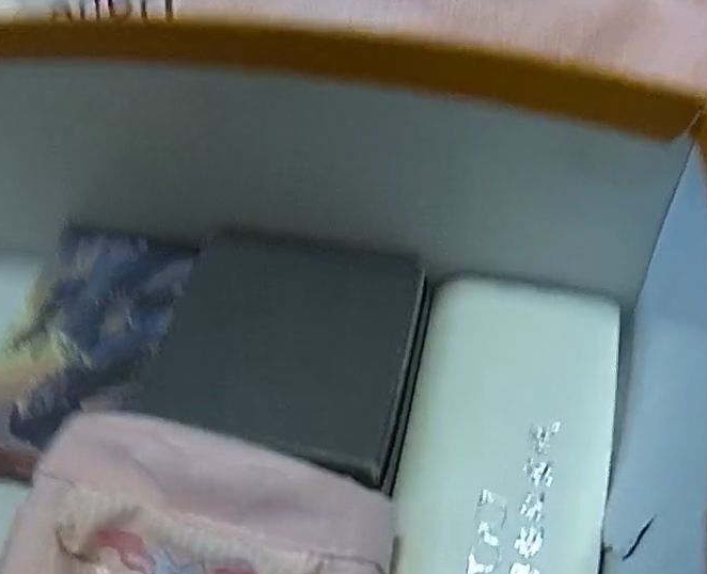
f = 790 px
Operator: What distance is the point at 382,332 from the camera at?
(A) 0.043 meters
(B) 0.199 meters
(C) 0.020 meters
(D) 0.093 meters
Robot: (B) 0.199 meters
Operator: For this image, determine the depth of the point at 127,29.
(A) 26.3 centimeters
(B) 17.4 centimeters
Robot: (B) 17.4 centimeters
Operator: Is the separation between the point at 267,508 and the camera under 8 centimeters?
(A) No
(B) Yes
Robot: (A) No
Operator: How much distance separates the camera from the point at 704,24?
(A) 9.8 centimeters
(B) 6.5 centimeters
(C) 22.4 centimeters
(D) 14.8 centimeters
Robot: (C) 22.4 centimeters
